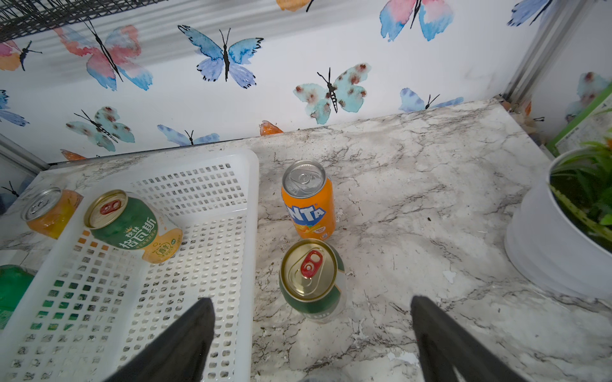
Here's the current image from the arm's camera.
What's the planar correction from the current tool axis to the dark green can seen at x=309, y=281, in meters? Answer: 0.001 m right, 0.067 m down.
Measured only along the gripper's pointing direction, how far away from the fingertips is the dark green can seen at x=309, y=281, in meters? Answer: Approx. 0.075 m.
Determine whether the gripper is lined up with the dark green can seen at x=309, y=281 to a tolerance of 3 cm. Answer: No.
